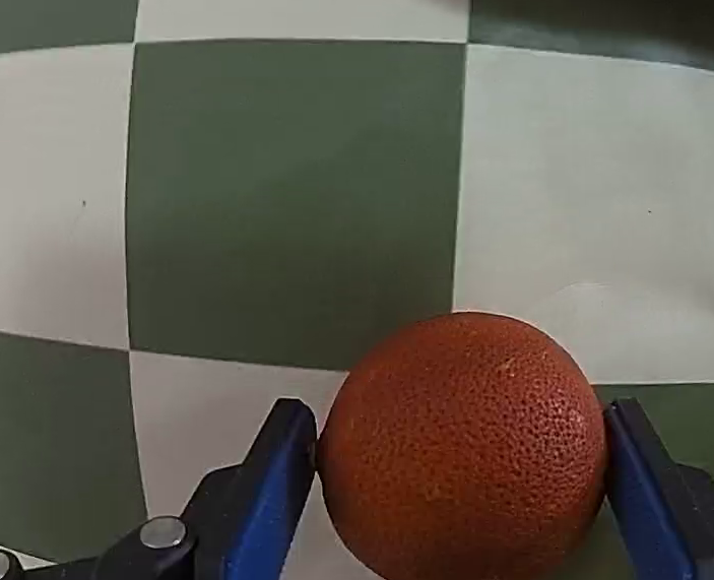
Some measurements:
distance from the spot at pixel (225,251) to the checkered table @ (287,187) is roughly 0.8 inches
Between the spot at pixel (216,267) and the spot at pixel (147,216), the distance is 0.9 inches.
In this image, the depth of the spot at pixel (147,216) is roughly 5.7 inches.
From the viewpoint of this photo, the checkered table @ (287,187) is 5.5 inches away.
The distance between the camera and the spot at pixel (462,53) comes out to 5.1 inches.
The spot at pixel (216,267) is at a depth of 5.7 inches.
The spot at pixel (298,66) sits 5.3 inches from the camera.
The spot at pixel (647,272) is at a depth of 5.2 inches.
